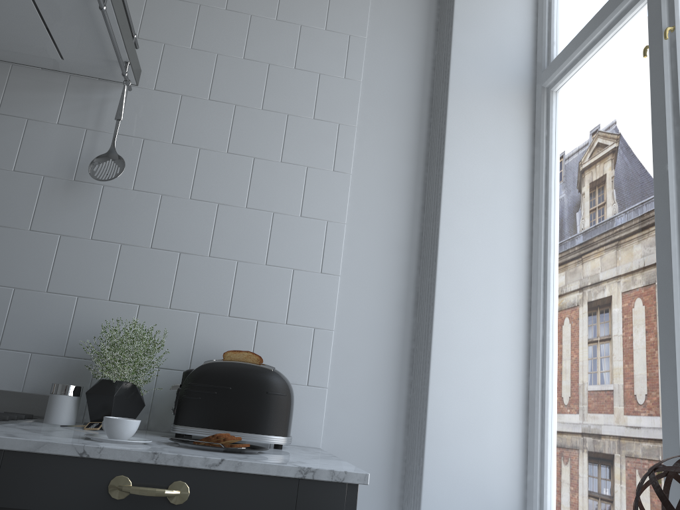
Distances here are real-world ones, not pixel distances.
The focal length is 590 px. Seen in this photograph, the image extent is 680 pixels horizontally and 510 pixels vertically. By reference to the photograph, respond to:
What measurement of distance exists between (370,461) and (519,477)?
41cm

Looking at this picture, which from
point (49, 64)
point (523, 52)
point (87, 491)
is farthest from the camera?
point (523, 52)

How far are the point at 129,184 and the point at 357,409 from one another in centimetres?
94

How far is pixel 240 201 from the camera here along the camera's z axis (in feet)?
5.86

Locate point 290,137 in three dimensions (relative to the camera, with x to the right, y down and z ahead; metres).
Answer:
(-0.16, -0.37, 1.86)

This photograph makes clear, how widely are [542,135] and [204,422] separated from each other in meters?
1.33

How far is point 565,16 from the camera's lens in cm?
192

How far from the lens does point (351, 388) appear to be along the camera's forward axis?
1709mm

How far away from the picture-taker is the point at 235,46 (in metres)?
1.91

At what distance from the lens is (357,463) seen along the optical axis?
1661mm

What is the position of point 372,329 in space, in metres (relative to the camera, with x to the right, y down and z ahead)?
(0.10, 0.22, 1.76)

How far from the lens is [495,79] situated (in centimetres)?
195

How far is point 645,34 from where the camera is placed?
1.47m

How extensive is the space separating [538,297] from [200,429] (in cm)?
102

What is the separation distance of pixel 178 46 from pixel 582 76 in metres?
1.25

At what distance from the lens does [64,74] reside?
1789 millimetres

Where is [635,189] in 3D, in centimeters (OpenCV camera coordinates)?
(71, -16, 141)

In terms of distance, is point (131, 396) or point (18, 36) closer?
point (131, 396)

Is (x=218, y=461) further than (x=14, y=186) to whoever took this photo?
No

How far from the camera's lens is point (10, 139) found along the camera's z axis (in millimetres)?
1713

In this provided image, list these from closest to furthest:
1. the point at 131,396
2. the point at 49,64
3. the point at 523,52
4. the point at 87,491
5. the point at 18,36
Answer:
1. the point at 87,491
2. the point at 131,396
3. the point at 18,36
4. the point at 49,64
5. the point at 523,52

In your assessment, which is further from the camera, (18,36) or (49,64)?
(49,64)

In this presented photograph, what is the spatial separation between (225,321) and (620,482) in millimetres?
1074
